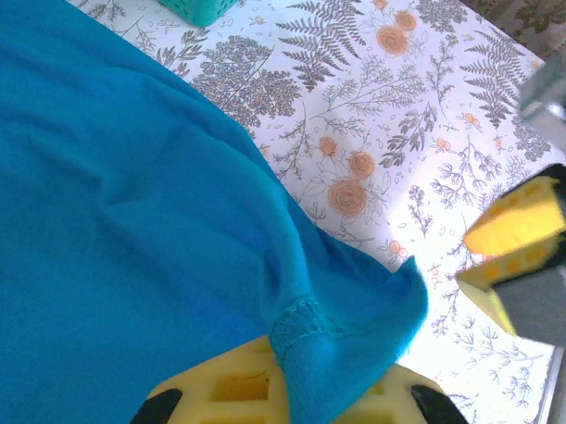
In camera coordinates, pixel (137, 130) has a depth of 30.5 cm.
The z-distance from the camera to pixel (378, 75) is 40.4 cm.
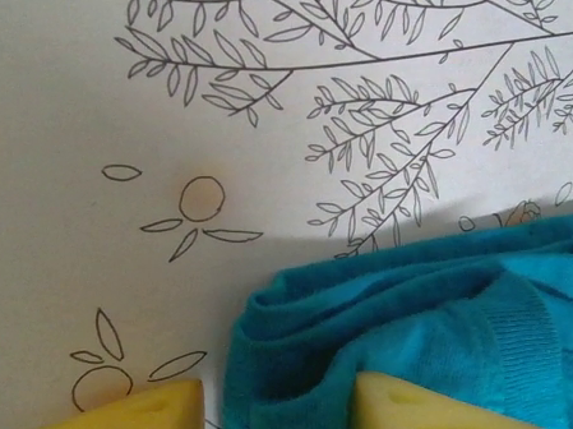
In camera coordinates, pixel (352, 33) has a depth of 9.6 cm.
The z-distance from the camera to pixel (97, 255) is 7.9 cm.
